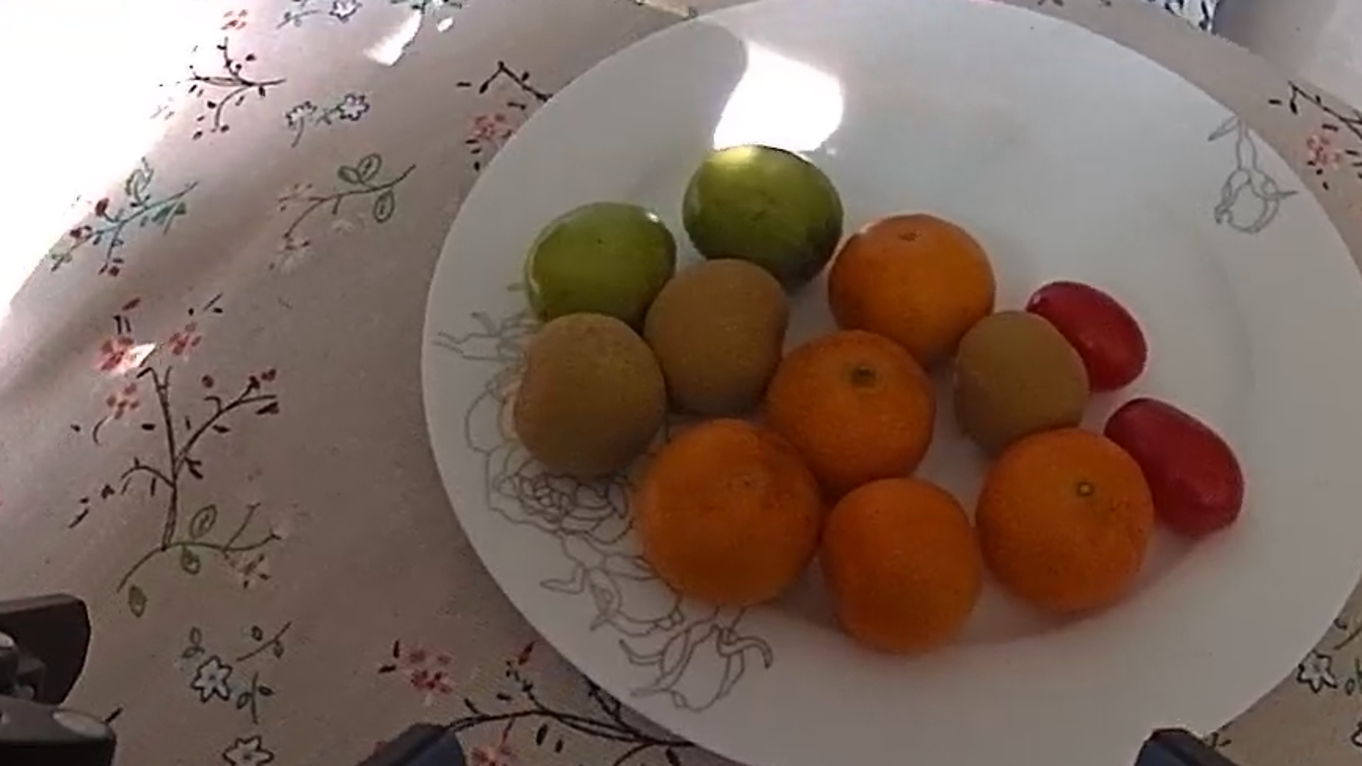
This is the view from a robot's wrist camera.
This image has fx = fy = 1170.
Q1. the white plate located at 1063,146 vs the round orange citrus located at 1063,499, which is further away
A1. white plate

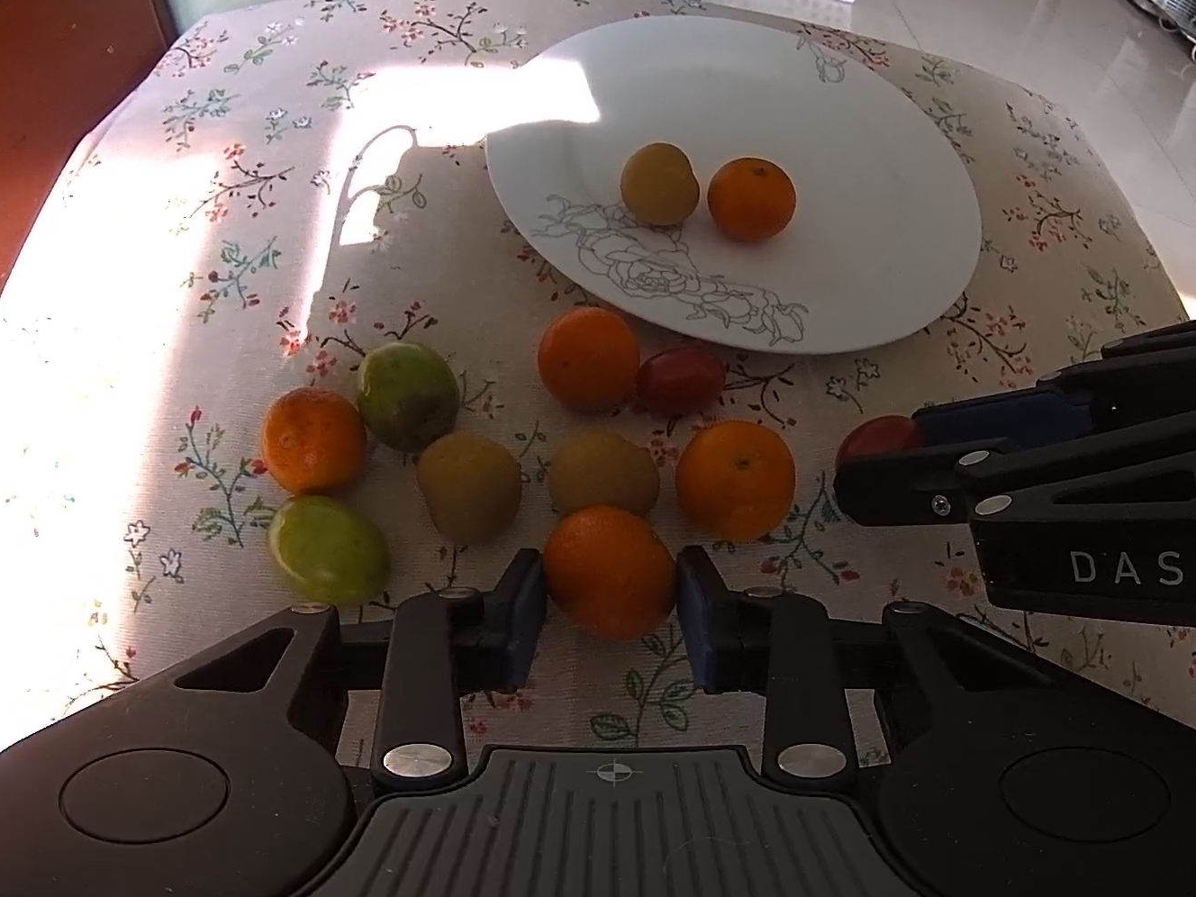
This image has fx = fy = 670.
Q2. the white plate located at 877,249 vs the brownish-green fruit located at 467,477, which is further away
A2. white plate

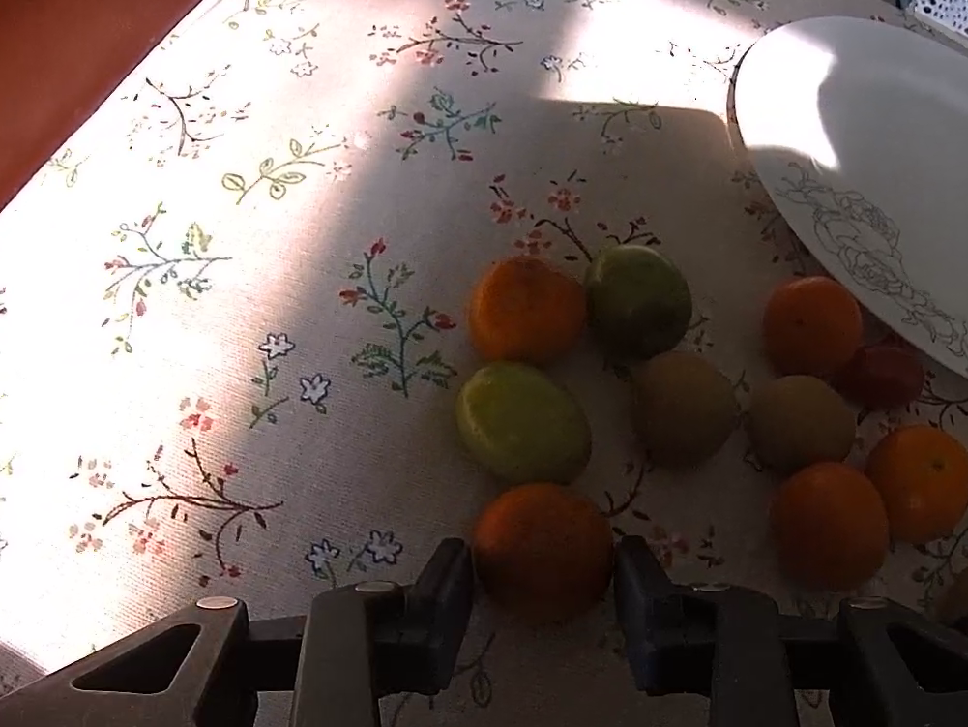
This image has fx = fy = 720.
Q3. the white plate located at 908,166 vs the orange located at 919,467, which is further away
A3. white plate

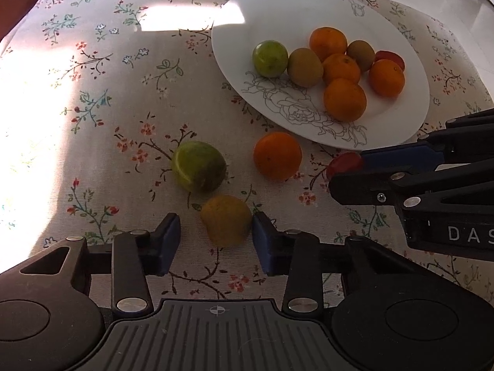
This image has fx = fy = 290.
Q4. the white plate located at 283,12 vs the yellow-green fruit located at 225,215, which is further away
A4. white plate

